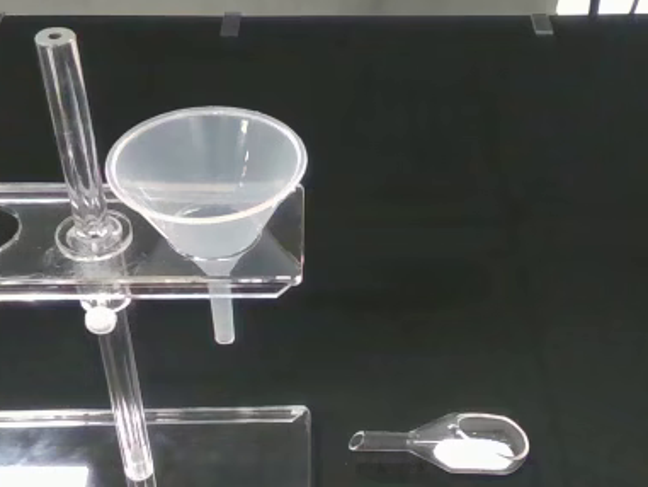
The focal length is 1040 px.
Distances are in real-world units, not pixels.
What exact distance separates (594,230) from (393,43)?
0.322 m

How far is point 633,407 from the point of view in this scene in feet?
2.135

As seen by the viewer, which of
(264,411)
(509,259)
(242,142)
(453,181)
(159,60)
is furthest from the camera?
(159,60)

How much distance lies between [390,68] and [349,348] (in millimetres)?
372

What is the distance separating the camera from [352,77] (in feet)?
3.165

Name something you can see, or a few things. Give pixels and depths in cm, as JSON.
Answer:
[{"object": "upright rod", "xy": [72, 128], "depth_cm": 45.4}, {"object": "small scoop", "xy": [458, 443], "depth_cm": 61.7}, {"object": "funnel", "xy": [206, 188], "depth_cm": 50.6}]

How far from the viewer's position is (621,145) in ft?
2.883

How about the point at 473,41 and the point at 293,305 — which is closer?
the point at 293,305

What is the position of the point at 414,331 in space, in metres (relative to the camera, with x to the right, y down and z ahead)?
(0.061, 0.060, 0.704)

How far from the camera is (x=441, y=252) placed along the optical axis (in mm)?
769

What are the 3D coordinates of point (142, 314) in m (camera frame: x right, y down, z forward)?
(-0.125, 0.049, 0.717)

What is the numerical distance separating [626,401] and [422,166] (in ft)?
0.926

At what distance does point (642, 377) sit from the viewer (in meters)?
0.672

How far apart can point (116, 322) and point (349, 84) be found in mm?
491

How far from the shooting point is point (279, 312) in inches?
28.29

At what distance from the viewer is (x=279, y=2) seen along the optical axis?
1.346 m

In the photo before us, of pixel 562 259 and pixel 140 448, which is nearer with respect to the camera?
pixel 140 448

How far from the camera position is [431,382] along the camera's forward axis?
66.7 centimetres
